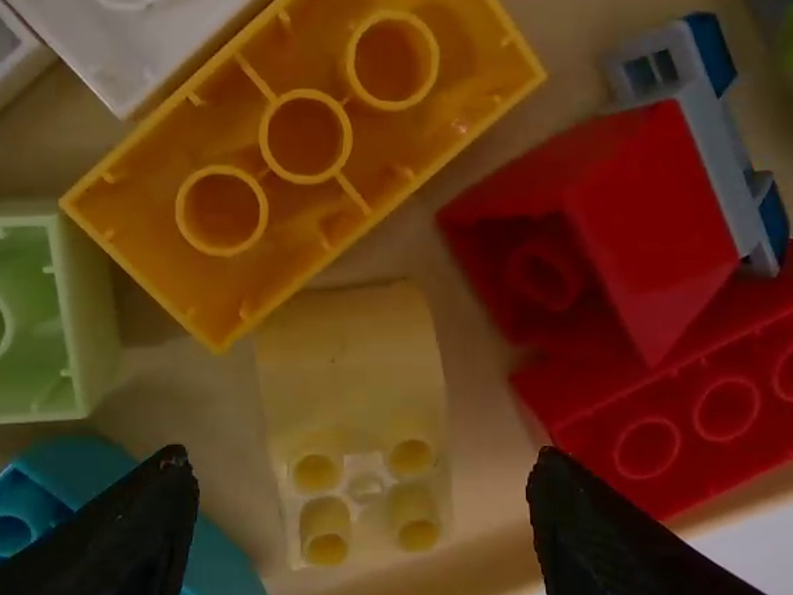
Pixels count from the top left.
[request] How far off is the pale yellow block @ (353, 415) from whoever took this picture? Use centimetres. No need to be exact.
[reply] 10 centimetres
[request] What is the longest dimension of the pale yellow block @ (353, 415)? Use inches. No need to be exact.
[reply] 2 inches
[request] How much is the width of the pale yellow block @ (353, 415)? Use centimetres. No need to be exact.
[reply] 3 centimetres
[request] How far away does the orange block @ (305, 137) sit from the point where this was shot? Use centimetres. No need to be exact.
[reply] 8 centimetres
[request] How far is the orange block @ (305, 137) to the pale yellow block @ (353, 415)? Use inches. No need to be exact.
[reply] 2 inches
